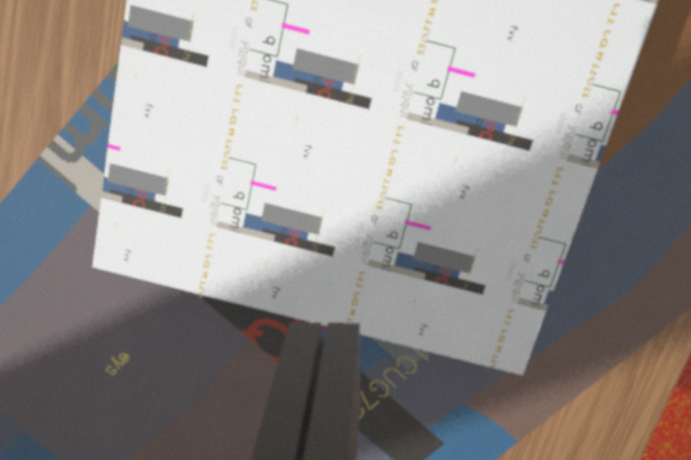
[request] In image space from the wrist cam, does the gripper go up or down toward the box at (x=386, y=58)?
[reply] up
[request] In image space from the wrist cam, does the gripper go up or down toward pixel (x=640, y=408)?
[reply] down
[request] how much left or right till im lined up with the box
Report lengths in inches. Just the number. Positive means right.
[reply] 0.3
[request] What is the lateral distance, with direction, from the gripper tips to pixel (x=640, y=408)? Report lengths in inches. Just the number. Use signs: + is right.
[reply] 4.4
